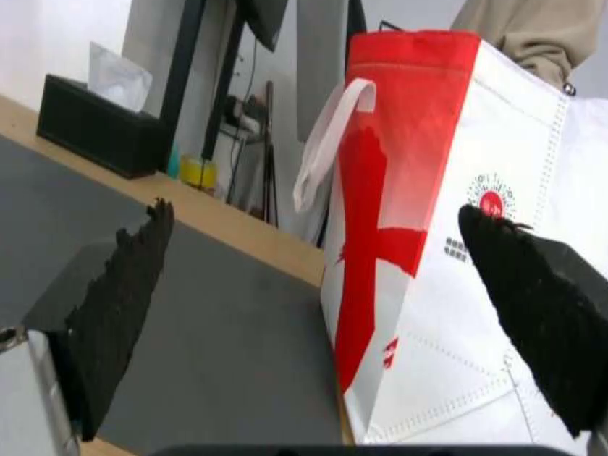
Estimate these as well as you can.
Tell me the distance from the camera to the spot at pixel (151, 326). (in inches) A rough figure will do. 14 inches
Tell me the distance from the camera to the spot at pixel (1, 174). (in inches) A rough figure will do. 17 inches
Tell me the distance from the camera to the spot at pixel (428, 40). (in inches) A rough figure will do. 12 inches
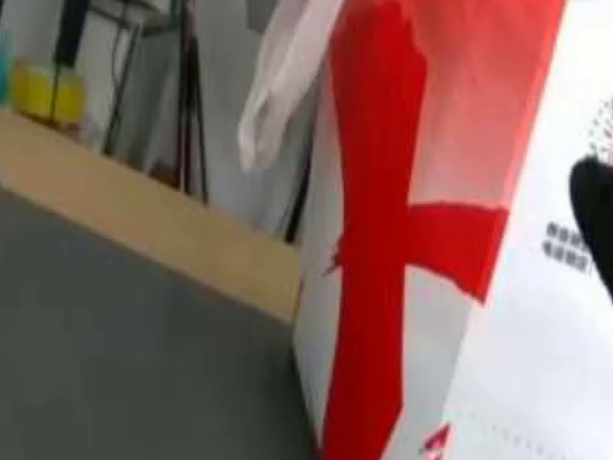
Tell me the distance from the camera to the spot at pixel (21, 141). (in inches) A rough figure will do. 28 inches
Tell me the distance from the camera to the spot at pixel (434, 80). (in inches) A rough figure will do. 13 inches
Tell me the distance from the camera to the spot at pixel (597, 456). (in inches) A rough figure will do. 13 inches
